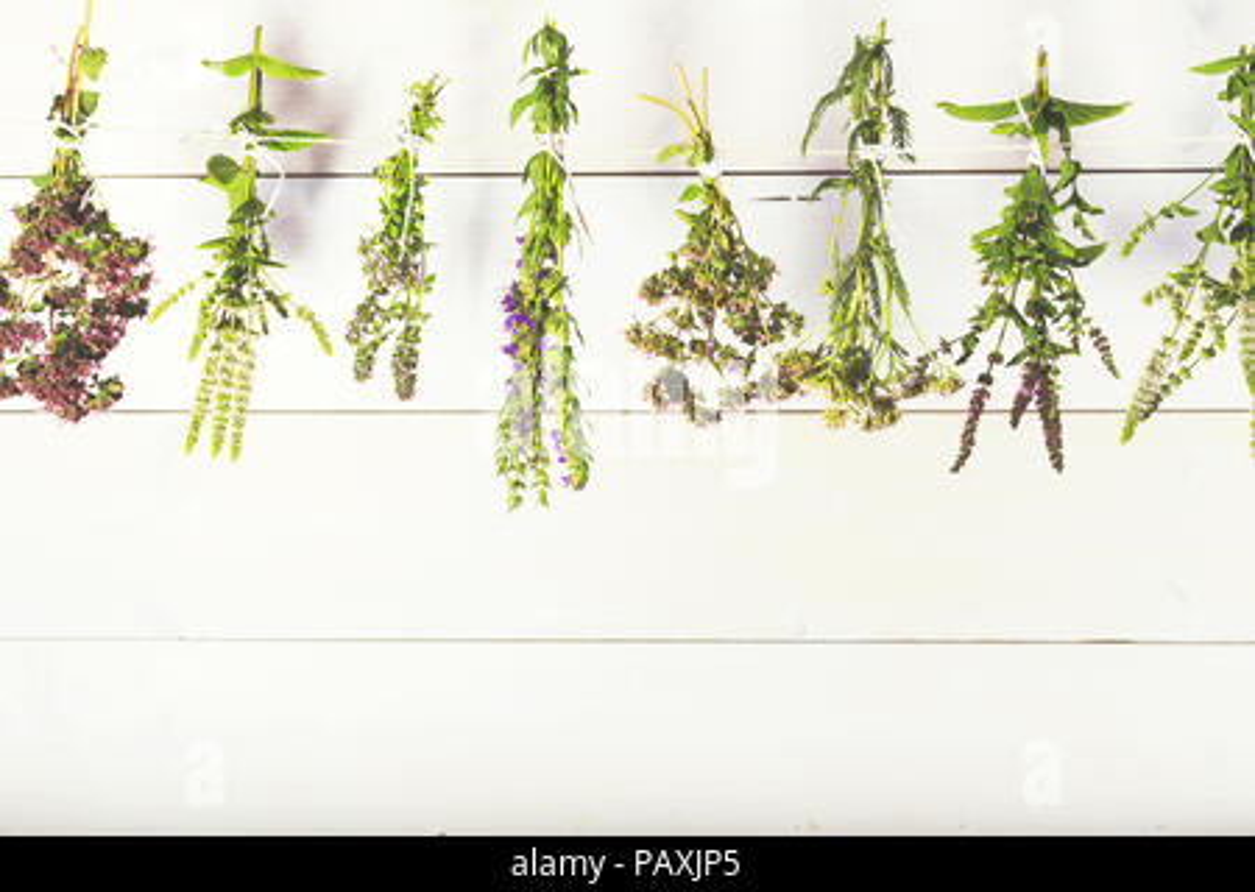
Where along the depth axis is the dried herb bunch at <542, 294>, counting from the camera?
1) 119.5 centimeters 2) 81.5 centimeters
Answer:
2
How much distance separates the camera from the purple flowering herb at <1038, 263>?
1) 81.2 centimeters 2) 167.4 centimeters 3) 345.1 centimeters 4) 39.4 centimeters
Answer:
1
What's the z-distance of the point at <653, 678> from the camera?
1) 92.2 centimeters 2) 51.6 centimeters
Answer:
1
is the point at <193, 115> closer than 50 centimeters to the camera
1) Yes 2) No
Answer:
2
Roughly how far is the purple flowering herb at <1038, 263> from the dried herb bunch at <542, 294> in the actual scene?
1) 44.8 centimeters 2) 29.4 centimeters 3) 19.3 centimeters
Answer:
2
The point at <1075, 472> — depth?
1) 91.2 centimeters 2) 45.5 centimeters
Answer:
1
